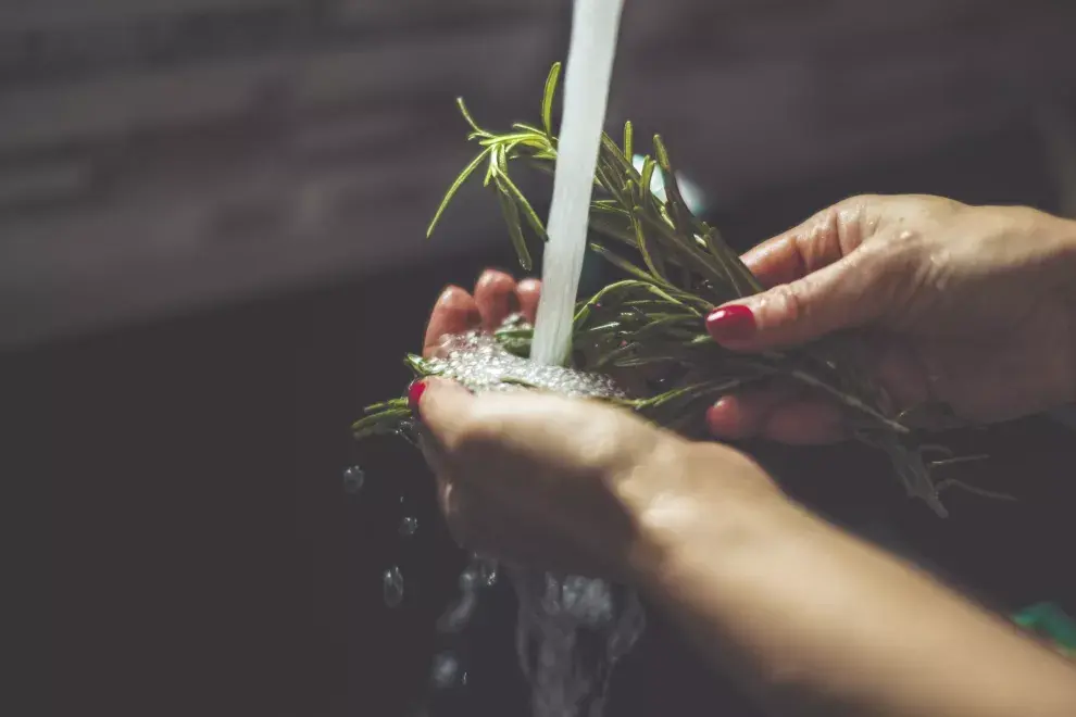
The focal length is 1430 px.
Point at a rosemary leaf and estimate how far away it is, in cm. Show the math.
Pixel: (455, 189)
Endpoints: (426, 237), (485, 149)
Apparent size = sqrt((485 - 426)^2 + (237 - 149)^2) = 106 px
Actual size ≈ 3.4 cm
Depth = focal length * actual size / apparent size = 1430 * 3.4 / 106 = 45.9 cm
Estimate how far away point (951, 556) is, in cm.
60.2
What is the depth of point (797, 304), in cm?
46.2
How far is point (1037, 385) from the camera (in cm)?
55.5
